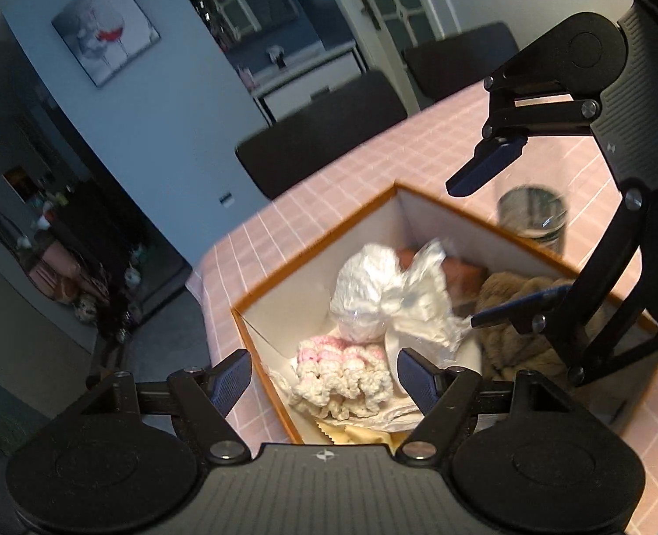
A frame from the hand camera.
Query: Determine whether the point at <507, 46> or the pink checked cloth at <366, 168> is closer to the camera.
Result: The pink checked cloth at <366, 168>.
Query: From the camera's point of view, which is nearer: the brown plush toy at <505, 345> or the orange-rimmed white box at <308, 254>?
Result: The brown plush toy.
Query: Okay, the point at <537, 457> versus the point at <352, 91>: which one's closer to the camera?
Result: The point at <537, 457>.
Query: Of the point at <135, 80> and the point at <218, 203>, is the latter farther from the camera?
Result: Yes.
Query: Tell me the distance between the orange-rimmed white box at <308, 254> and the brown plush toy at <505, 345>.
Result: 20.2 centimetres.
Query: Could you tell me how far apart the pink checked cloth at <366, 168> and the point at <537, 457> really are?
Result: 62.1 centimetres.
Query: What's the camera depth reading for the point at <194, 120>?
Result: 161.1 centimetres.
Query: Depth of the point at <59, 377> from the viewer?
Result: 153.0 centimetres.
